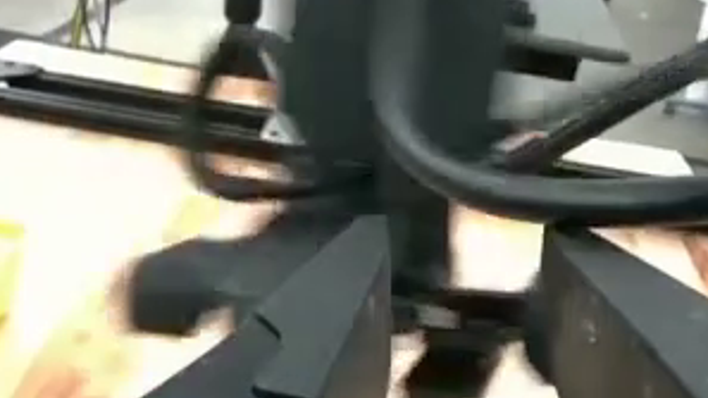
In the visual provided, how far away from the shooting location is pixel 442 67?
18.3cm

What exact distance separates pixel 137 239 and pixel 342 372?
0.540m

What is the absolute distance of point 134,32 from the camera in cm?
317.0

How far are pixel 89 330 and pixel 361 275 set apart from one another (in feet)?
1.466

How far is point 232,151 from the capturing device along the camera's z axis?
0.711 metres

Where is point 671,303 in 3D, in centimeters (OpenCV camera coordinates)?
(3.2, 1.1, 7.8)

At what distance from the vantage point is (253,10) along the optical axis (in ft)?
9.093

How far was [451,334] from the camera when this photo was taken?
257mm

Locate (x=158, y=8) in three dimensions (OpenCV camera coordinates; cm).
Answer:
(-87.9, -86.2, 346.1)

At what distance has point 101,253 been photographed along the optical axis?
0.564 meters

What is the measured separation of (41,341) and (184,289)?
0.244 metres

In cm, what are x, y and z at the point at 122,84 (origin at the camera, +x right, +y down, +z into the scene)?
(-23.0, -11.5, 77.5)

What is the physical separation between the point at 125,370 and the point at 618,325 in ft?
1.426

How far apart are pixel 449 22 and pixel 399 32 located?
0.012 m

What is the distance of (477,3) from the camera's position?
0.181 metres

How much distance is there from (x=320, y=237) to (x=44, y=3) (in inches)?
144.66

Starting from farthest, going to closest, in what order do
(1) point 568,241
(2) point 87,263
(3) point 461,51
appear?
(2) point 87,263 > (3) point 461,51 > (1) point 568,241

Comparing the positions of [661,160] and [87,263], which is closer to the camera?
[87,263]

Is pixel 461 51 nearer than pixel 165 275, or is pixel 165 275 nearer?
pixel 461 51

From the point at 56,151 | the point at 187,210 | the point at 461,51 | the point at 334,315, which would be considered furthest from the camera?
the point at 56,151

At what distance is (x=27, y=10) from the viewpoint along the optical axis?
338.8 cm

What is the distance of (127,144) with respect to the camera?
70.5 centimetres

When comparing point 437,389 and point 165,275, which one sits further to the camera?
point 165,275
